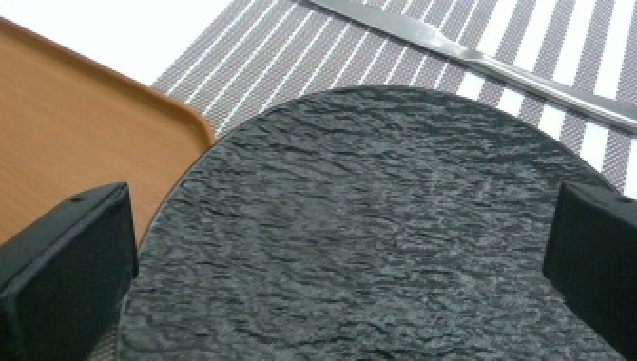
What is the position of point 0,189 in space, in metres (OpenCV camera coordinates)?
(-0.150, 0.004, 0.187)

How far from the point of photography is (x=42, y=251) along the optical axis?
2.37 inches

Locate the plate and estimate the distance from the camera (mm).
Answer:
[371, 247], 172 mm

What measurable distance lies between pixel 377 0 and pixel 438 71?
6.8 cm

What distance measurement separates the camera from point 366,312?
6.29 inches

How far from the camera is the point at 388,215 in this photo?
0.179 metres

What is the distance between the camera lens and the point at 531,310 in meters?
0.162

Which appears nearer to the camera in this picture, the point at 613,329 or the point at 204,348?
the point at 613,329

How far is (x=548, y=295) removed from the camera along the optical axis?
0.538 ft

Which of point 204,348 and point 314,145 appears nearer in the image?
point 204,348

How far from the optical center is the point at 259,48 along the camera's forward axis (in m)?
0.242

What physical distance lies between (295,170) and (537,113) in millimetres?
139

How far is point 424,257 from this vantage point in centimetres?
17.1

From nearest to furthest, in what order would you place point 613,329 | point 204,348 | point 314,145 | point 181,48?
1. point 613,329
2. point 204,348
3. point 314,145
4. point 181,48

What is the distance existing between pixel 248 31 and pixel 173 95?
6.4cm

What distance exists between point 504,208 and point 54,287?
0.169 meters

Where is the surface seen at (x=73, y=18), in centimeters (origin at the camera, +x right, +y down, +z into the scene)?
(-15.4, -10.2, 24.9)

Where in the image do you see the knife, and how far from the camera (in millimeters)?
(485,61), 236 millimeters

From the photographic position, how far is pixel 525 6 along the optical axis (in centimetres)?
26.9
